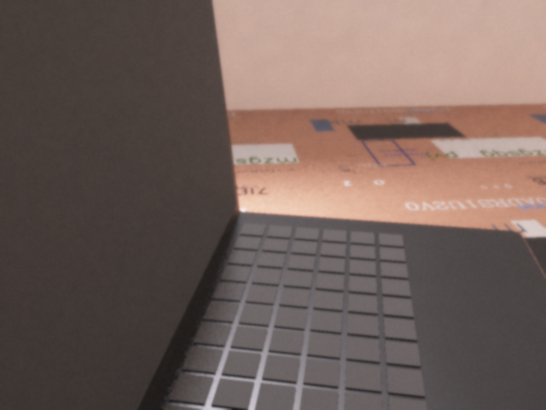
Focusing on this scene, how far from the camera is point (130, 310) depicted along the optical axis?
21.5cm

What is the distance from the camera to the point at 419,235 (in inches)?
14.60

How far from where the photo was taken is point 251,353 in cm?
26.1

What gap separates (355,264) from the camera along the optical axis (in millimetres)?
334

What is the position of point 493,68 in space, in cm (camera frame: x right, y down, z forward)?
(29.2, -18.0, 70.9)

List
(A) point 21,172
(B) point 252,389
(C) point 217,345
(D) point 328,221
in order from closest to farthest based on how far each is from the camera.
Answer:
(A) point 21,172
(B) point 252,389
(C) point 217,345
(D) point 328,221

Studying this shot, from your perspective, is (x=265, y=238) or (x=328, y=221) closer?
(x=265, y=238)

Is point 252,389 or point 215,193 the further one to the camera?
point 215,193

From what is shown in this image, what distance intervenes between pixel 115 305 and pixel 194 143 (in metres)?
0.12

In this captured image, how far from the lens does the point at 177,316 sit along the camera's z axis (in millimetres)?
268

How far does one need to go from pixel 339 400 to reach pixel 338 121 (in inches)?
18.19

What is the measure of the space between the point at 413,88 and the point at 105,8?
574 mm

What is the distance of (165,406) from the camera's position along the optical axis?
231mm

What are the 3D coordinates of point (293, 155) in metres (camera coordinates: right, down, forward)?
(0.021, -0.051, 0.548)

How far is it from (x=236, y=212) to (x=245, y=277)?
0.08m

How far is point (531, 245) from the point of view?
1.256 feet

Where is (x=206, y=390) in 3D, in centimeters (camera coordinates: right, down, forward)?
(-2.9, 8.3, 23.8)

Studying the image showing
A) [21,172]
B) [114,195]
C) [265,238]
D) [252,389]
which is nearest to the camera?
[21,172]

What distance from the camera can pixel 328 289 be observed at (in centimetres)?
31.0

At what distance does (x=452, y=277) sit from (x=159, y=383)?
0.18 m

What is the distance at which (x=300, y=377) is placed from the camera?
0.25m

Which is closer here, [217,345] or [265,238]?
[217,345]

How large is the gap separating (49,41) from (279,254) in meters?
0.21
